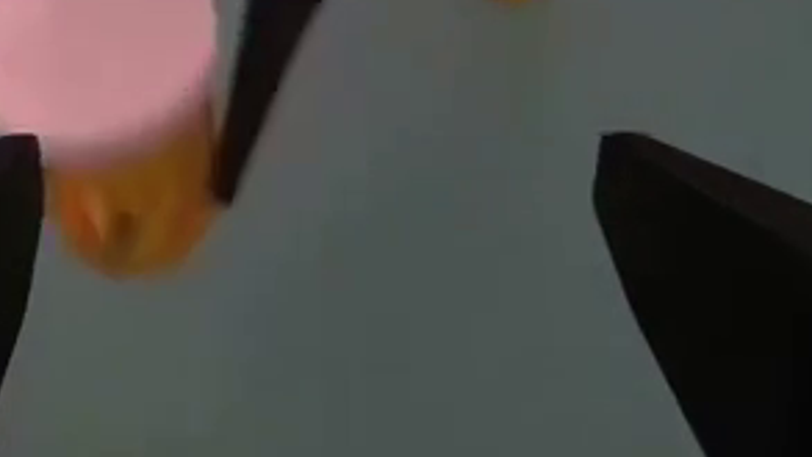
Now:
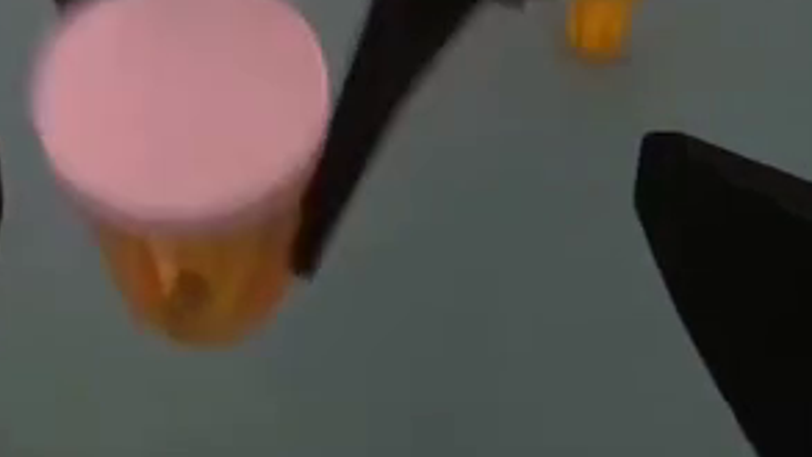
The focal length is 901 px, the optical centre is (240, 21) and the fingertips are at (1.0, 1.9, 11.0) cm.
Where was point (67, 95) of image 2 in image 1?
out of view
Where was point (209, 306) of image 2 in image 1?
[139, 242]
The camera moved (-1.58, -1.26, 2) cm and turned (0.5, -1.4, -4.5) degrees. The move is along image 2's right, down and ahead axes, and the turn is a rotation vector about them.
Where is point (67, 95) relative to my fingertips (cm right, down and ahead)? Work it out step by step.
In image 1: out of view, so can't triangulate
Depth ≈ 13.9 cm
Right of the camera = (x - centre x) * depth / focal length = (67 - 240) * 13.9 / 901 = -2.7 cm
Down from the camera = (y - centre y) * depth / focal length = (95 - 21) * 13.9 / 901 = 1.1 cm
From the fingertips = (right, down, depth) - fingertips = (-2.7, 1.1, 13.9) - (1.0, 1.9, 11.0) = (-3.7, -0.8, 2.9) cm
Between the fingers? no
